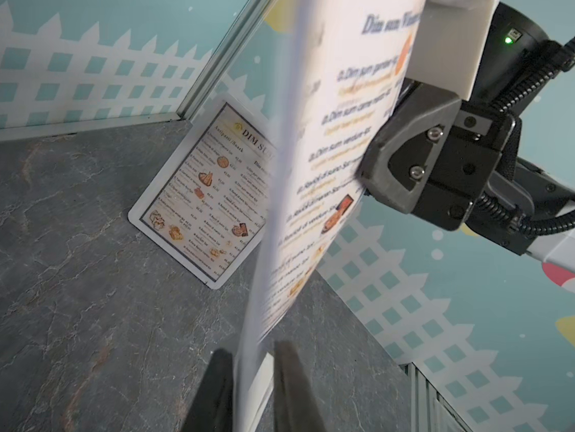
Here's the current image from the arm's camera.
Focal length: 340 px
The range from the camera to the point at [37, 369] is 0.30 m.
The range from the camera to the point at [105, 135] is 0.53 m.
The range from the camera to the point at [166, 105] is 0.72 m.
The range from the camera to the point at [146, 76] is 0.59 m.
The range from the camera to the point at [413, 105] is 0.17 m.
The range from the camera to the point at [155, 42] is 0.54 m.
